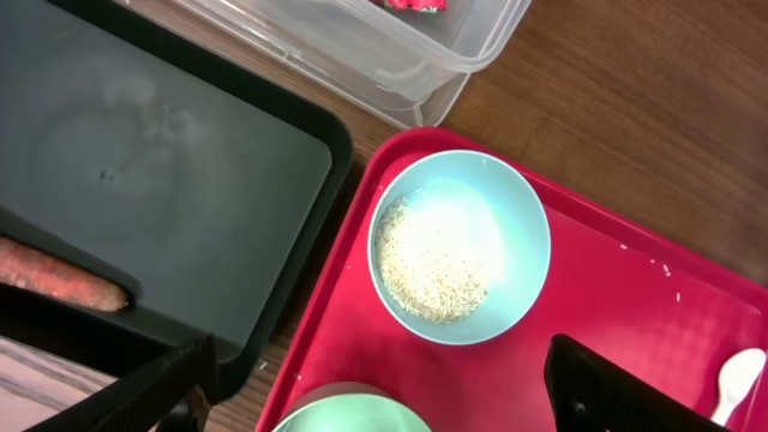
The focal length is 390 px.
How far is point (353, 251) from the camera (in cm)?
27.3
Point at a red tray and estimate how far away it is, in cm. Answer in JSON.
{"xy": [654, 306], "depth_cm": 31.9}
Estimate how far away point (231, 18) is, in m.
0.256
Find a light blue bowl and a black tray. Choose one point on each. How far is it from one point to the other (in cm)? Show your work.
Light blue bowl: pixel (460, 179), depth ≈ 27.0 cm
Black tray: pixel (111, 341), depth ≈ 23.4 cm
Gap in the image plane ≈ 24.1 cm
Depth gap = 27.0 - 23.4 = 3.6 cm
Straight-line distance = sqrt(gap in the image plane^2 + depth gap^2) = sqrt(24.1^2 + 3.6^2) = 24.4 cm
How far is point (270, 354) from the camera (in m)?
0.263
